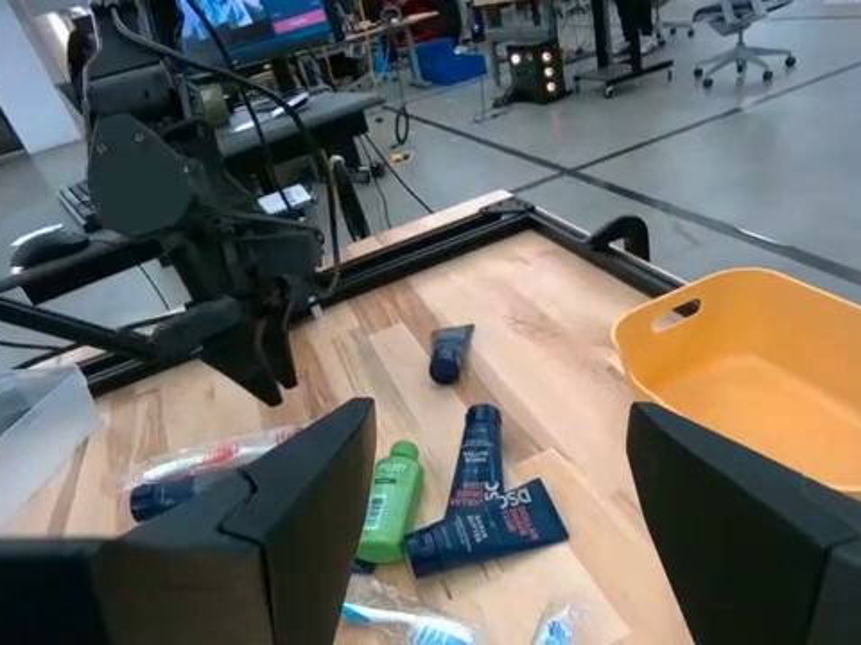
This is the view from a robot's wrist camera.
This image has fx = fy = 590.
### From the middle of the image, which direction, right or left, should a sideways sweep go so that it meets the yellow bin at column 854, row 396 on its way to the border?
right

### Which direction, right or left, do you sweep the green bottle at column 397, row 486 to get it closer to the gripper, as the camera sees it?
right

